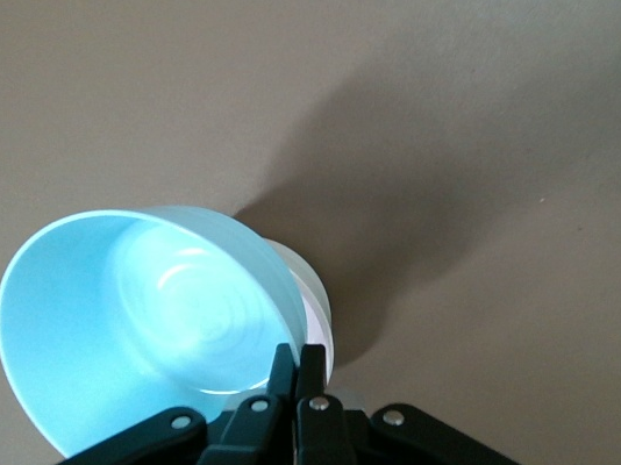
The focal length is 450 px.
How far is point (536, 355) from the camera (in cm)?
26.8
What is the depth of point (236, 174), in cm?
27.9
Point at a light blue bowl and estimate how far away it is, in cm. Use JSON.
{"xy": [135, 314], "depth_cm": 19.0}
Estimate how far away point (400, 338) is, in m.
0.283
